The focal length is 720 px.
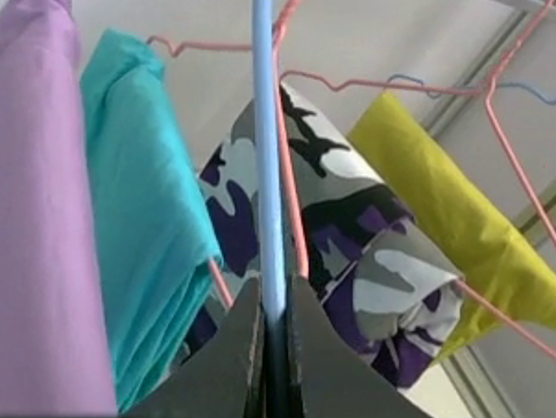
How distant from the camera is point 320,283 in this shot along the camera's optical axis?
613 millimetres

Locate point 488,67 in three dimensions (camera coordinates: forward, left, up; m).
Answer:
(1.068, -0.314, 0.210)

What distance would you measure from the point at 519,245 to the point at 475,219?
0.05 meters

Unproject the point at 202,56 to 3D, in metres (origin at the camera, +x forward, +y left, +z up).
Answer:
(0.848, 0.089, 0.179)

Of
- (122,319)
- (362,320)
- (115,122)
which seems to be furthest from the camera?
(362,320)

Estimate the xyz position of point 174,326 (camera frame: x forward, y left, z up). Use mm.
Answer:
(453, 65, -73)

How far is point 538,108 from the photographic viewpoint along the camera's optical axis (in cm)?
101.5

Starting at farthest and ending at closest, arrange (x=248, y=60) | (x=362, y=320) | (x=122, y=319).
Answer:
(x=248, y=60), (x=362, y=320), (x=122, y=319)

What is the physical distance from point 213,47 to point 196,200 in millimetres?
401

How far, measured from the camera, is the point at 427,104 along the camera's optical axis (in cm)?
112.5

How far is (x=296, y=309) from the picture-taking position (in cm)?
12.1

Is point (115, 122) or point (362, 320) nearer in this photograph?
point (115, 122)

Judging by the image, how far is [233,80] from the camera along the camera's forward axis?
2.967 ft

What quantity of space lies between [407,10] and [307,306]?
873mm

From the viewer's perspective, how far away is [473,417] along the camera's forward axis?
928 millimetres

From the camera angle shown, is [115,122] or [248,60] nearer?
[115,122]

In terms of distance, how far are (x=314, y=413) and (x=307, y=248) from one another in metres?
0.54

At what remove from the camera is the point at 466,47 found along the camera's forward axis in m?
1.05

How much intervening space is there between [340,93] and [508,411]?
49.1 centimetres

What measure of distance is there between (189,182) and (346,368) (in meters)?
0.38

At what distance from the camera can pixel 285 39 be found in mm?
887

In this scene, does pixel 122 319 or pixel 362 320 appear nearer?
pixel 122 319

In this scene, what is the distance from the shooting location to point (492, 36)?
105.4cm
